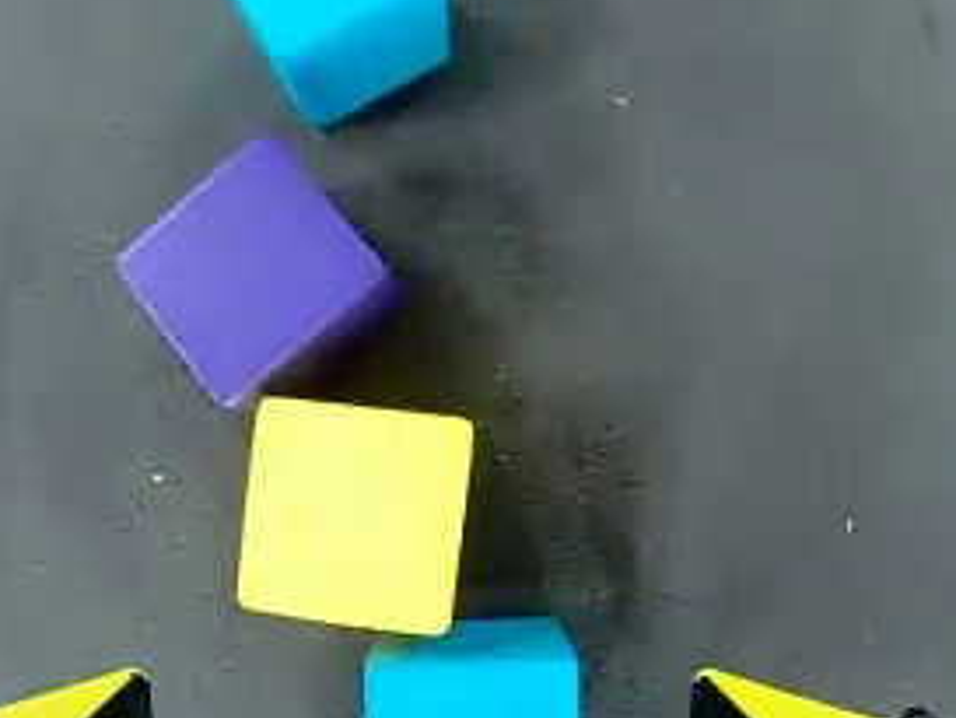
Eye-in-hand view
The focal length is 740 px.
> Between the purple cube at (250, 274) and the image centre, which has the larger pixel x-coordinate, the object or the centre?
The centre
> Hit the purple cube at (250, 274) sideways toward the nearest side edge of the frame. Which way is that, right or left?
Left
